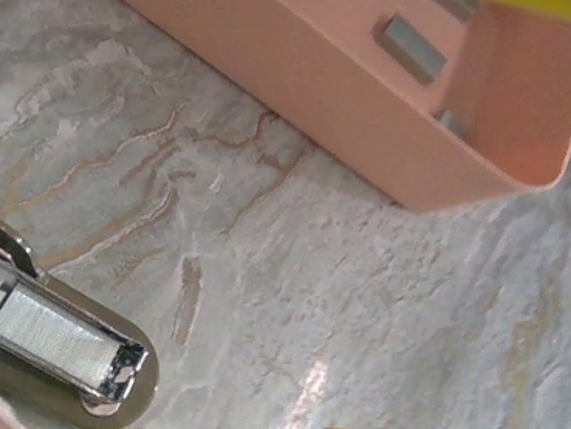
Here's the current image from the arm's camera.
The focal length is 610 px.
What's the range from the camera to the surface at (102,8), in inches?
~6.9 inches.
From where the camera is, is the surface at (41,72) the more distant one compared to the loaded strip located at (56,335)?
Yes.
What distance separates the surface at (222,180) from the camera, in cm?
~17.9 centimetres.
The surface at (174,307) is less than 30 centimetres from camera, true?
Yes.
